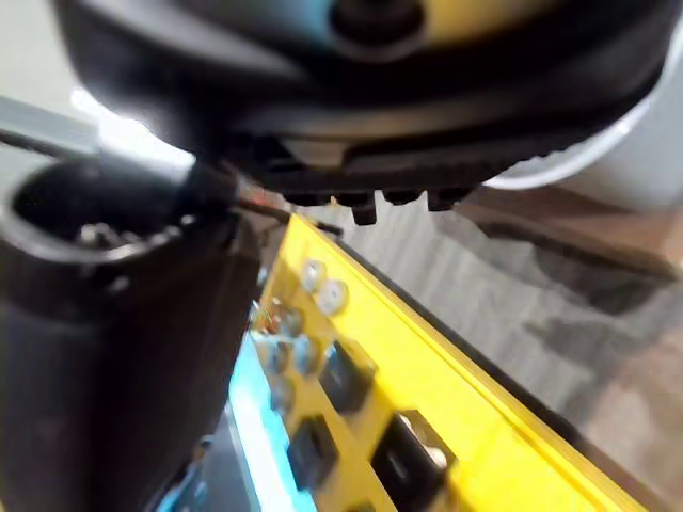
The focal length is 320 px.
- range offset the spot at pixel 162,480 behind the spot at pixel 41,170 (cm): 2.2
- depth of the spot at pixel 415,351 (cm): 58.2
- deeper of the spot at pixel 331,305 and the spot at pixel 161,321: spot at pixel 331,305
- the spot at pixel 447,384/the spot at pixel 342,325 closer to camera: spot at pixel 447,384
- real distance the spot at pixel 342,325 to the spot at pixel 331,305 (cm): 6.2
